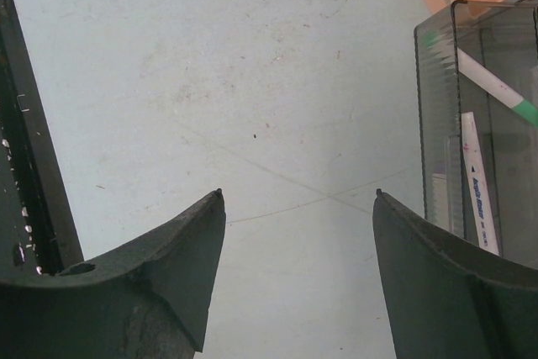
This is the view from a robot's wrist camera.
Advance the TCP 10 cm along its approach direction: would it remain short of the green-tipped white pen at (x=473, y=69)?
Yes.
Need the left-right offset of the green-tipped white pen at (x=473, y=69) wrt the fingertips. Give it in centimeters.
13.2 right
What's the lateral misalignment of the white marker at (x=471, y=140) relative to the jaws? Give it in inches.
5.1 right
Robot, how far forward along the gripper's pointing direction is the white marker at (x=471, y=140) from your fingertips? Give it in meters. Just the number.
0.101
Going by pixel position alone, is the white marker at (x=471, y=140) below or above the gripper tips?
Above.
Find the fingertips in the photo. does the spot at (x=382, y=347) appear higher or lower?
Lower.
